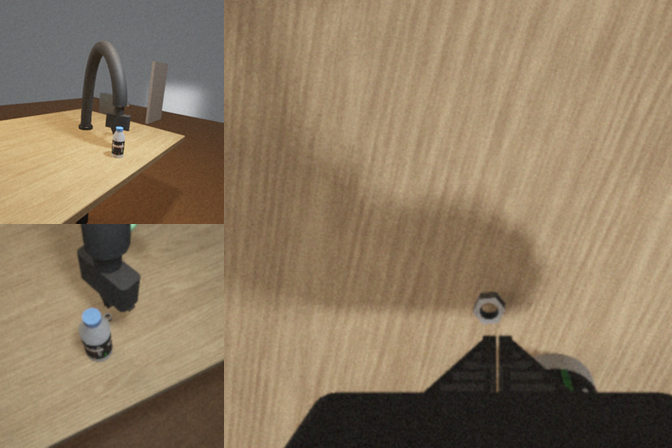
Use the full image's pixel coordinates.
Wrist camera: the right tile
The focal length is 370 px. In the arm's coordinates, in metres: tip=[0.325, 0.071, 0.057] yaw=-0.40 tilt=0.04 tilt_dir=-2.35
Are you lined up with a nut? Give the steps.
Nut: at (489, 315)
Going straight down, the gripper lands at: (498, 304)
Offset right in the image ~ -0.006 m
Offset up in the image ~ -0.010 m
Image right, in the arm's axes = (cos(yaw), sin(yaw)) = (cos(-0.40), sin(-0.40)) = (0.921, -0.389)
Image up, in the arm's axes = (-sin(yaw), cos(yaw)) = (0.389, 0.921)
Move = offset right * image right + offset up * image up = -0.006 * (0.921, -0.389) + (-0.010) * (0.389, 0.921) = (-0.009, -0.007) m
New position = tip + move = (0.325, 0.071) + (-0.009, -0.007) = (0.316, 0.064) m
Length of the move = sqrt((-0.009)**2 + (-0.007)**2) = 0.011 m
Lined up (within 0.02 m)? 0.011 < 0.02, so yes
